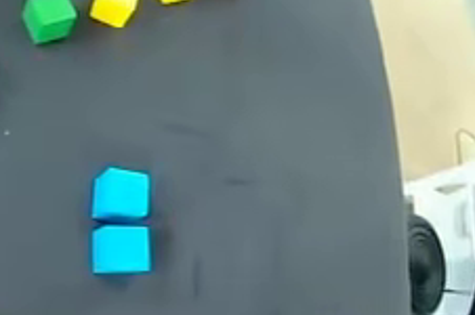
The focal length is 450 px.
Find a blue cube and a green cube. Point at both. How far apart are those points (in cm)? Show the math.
Blue cube: at (118, 246), depth ≈ 28.8 cm
Green cube: at (49, 11), depth ≈ 30.7 cm
Offset across the image ≈ 18.0 cm
Depth offset = 30.7 − 28.8 = 1.9 cm
Total distance = √(offset across the image² + depth offset²) = √(18.0² + 1.9²) = 18.1 cm
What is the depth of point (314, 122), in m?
0.455
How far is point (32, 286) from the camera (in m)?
0.281
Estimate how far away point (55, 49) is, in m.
0.334
